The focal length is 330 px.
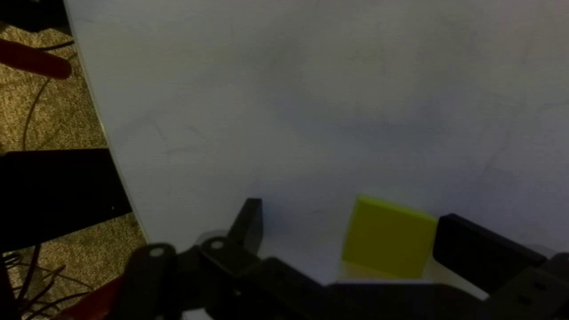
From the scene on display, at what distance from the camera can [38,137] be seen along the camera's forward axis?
1.00 meters

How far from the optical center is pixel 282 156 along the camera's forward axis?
153mm

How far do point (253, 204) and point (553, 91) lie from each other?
0.440 feet

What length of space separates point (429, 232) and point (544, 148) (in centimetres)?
5.9

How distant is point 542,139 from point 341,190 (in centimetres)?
8.5

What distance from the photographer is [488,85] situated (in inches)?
5.42

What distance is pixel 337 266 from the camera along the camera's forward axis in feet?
0.50

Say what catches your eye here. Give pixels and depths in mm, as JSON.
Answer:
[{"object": "square yellow block", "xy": [391, 237], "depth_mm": 139}]

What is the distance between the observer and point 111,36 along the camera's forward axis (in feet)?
0.53

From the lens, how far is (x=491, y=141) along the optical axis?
0.14 metres

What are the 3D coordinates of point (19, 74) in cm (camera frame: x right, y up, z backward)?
(-80.3, 26.4, -98.4)

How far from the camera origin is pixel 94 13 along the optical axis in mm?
161

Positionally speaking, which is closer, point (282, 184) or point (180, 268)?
point (180, 268)

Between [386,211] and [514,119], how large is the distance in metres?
0.07

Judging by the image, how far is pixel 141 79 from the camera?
6.31 inches

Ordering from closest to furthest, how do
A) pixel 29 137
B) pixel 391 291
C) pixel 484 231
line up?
1. pixel 391 291
2. pixel 484 231
3. pixel 29 137

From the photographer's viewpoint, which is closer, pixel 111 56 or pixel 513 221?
pixel 513 221

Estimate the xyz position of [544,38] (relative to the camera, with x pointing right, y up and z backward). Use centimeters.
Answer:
(10.6, 5.1, -13.3)
